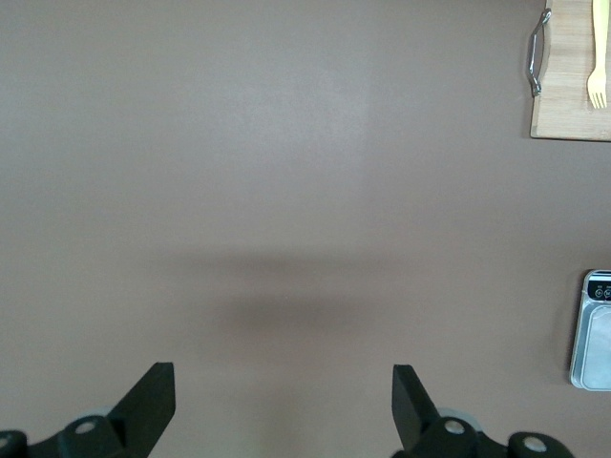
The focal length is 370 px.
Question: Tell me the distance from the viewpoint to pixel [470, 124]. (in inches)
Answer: Roughly 21.9 in

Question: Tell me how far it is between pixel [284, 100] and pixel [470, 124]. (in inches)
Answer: Roughly 11.1 in

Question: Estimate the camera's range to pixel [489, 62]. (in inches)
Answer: Roughly 21.4 in

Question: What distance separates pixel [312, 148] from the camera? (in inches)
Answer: Roughly 21.8 in

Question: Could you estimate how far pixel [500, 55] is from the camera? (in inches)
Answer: Roughly 21.3 in

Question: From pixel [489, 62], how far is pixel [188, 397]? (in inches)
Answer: Roughly 27.8 in

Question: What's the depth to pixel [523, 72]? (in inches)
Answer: Roughly 21.5 in

